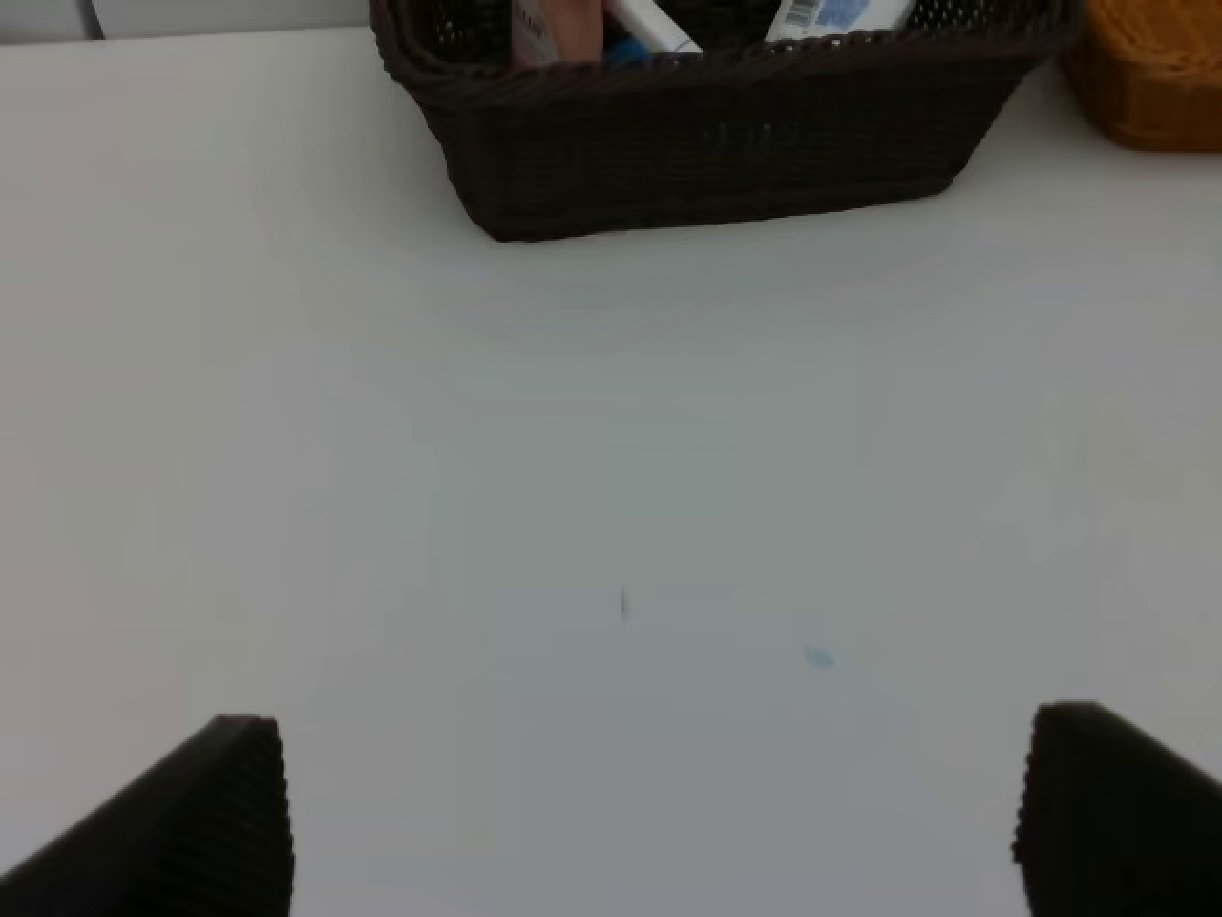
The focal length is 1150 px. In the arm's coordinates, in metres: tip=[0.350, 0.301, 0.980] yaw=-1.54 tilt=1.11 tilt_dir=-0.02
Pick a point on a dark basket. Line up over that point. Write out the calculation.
Dark basket: pixel (753, 128)
Where the gripper would land: below the image
Error right in the image ≈ 0.067 m
Error up in the image ≈ 0.343 m
Image right, in the arm's axes = (cos(yaw), sin(yaw)) = (cos(-1.54), sin(-1.54)) = (0.031, -1.000)
Image up, in the arm's axes = (-sin(yaw), cos(yaw)) = (1.000, 0.031)
Move = error right × image right + error up × image up = 0.067 × (0.031, -1.000) + 0.343 × (1.000, 0.031) = (0.345, -0.056) m
Goal = tip + move = (0.350, 0.301) + (0.345, -0.056) = (0.695, 0.245) m
Distance to move = √(0.345² + (-0.056)²) = 0.350 m
Already lined up (within 0.02 m)? 0.350 ≥ 0.02, so no
